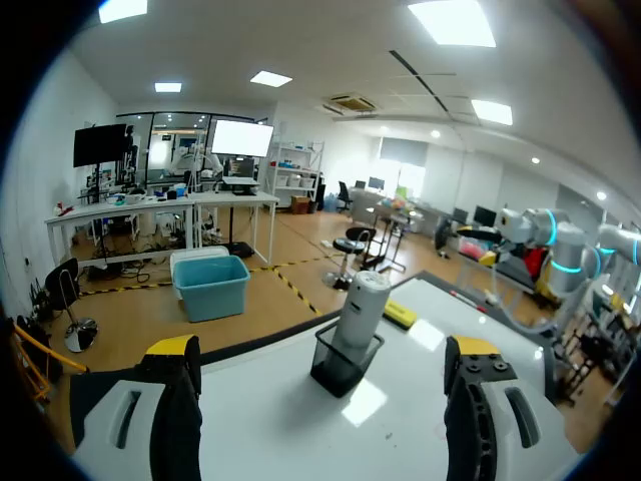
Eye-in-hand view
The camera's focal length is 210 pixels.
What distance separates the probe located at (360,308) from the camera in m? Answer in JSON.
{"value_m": 0.23}
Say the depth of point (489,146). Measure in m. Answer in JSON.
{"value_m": 3.00}
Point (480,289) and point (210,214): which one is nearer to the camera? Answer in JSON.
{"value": "point (480,289)"}
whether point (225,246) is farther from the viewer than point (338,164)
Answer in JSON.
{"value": false}
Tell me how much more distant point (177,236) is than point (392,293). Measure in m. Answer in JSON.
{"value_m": 1.69}
